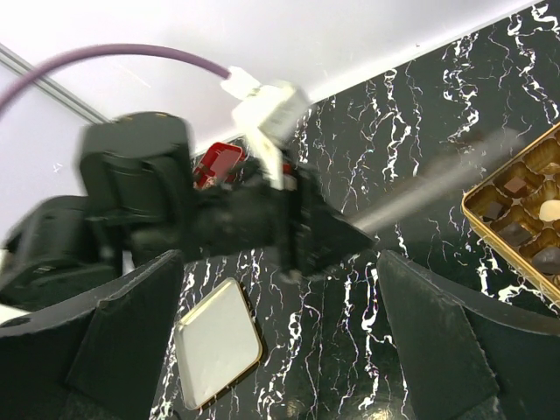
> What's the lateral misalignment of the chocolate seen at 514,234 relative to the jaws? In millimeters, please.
I'd say 279 millimeters to the right.
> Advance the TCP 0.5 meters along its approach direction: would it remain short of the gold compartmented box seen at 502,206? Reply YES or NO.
NO
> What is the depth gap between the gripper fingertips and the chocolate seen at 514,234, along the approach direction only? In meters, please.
Estimated 0.161 meters.
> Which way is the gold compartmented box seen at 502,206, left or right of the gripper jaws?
Right, no doubt.
